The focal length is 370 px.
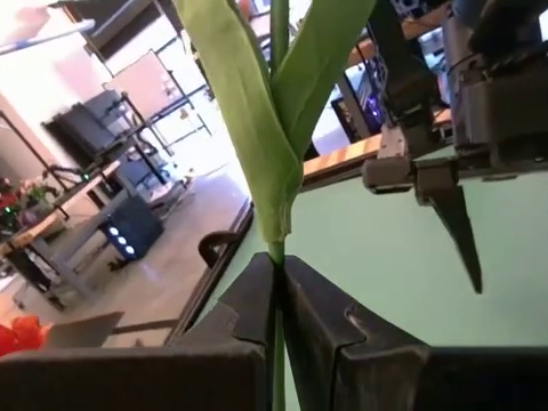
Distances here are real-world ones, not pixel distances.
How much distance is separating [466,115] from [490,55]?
0.046m

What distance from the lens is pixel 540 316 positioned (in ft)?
1.120

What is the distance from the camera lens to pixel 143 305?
8.808ft

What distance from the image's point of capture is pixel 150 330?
2343 mm

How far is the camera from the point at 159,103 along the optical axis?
453.5 centimetres

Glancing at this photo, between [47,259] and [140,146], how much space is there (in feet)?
5.834

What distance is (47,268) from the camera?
11.229ft

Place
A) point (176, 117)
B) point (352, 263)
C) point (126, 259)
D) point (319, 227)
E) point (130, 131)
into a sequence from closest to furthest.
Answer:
point (352, 263) → point (319, 227) → point (126, 259) → point (130, 131) → point (176, 117)

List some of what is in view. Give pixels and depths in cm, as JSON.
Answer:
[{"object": "thin green stem", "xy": [275, 249], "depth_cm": 10.2}]

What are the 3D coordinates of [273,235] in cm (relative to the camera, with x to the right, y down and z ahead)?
(0.0, 0.8, 10.0)

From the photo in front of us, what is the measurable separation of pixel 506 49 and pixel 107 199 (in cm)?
383.2

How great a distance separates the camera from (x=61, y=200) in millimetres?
3358

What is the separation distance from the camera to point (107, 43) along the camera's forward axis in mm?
4624

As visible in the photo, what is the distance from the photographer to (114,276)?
11.391 feet

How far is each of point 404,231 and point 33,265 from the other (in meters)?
3.820

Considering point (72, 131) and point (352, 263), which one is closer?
point (352, 263)

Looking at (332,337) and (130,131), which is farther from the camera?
(130,131)

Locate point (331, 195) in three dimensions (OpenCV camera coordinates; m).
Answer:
(0.107, -0.018, 0.708)
